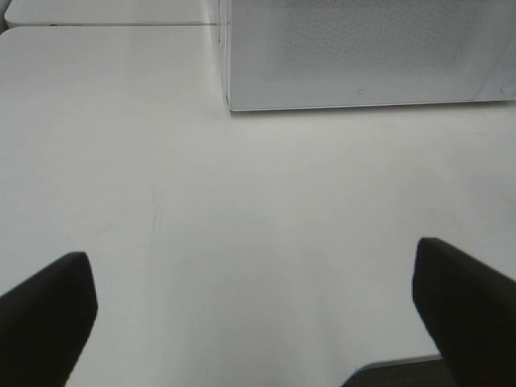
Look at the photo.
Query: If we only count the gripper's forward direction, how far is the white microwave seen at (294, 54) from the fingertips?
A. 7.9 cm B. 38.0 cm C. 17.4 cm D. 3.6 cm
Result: B
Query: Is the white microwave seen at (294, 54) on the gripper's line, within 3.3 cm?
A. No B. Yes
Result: A
